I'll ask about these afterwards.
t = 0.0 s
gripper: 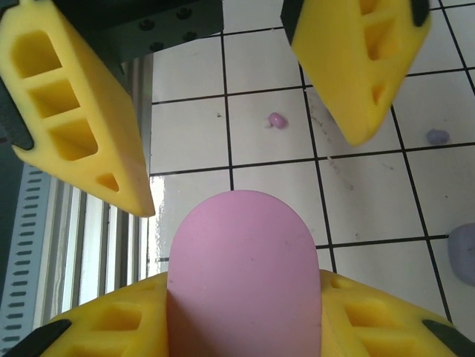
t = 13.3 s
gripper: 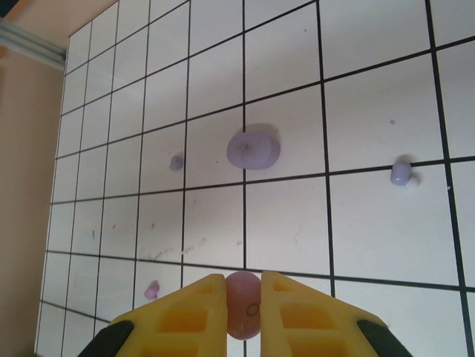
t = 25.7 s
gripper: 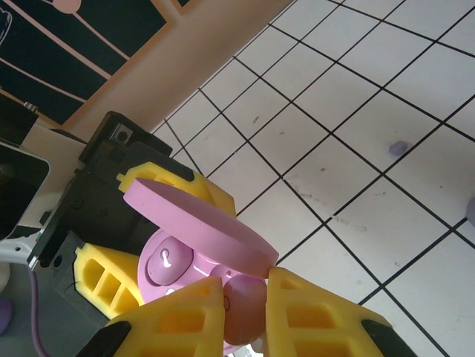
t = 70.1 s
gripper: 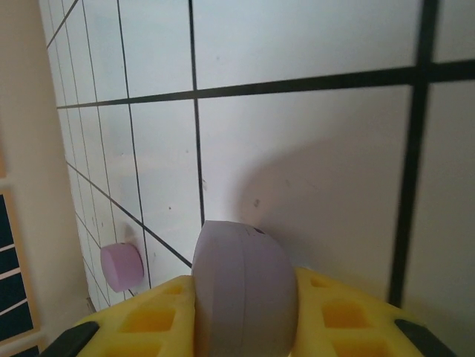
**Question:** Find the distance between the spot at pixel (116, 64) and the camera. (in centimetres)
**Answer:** About 22.6 cm from the camera.

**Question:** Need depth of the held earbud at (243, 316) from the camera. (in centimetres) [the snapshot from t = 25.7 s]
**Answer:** It's 7.8 cm away.

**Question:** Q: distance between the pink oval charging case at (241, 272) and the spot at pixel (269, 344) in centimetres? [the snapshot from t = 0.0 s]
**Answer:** approx 1.8 cm

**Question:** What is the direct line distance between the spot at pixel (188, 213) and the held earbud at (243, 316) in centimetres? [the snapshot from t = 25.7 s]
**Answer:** 3.2 cm or so.

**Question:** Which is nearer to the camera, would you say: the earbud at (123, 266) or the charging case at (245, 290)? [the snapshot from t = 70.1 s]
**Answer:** Pretty sure it's the charging case.

